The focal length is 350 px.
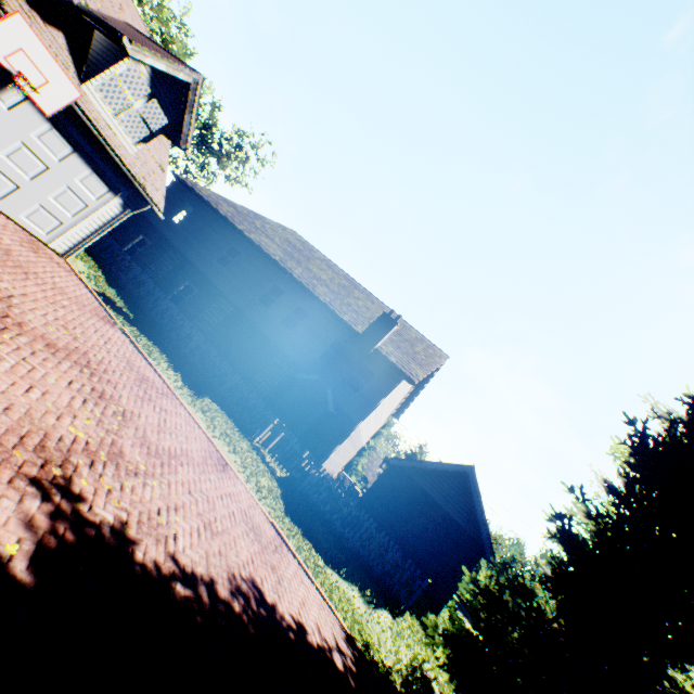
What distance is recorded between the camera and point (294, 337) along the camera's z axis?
61.6 feet

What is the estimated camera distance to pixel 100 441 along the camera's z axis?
16.8ft

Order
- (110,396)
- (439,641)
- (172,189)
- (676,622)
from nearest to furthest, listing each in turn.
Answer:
(110,396) → (676,622) → (439,641) → (172,189)

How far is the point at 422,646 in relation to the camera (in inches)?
449

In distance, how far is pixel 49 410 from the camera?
4.67 metres

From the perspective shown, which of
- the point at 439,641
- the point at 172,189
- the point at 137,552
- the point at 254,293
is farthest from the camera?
the point at 172,189

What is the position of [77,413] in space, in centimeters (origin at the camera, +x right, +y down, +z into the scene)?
(-402, 99, 518)

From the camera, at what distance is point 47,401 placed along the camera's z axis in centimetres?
476

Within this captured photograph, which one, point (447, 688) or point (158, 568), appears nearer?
point (158, 568)

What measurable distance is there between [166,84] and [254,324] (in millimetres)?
10950

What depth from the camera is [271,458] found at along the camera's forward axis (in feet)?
44.9

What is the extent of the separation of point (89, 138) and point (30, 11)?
8.74ft

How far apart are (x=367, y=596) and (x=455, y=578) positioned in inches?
217

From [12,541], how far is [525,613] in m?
10.7

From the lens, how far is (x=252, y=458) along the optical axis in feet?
38.9

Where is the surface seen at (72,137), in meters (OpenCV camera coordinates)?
(-7.75, -5.91, 9.78)

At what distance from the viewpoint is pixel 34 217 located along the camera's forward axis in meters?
10.4

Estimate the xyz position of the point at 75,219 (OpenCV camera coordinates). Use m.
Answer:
(-8.78, -4.12, 11.21)

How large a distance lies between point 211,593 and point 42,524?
8.14 feet

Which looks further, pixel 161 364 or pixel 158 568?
pixel 161 364

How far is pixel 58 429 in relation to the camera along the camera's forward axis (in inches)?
178

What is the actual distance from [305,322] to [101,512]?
15368 millimetres

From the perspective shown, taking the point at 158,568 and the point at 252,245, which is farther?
the point at 252,245
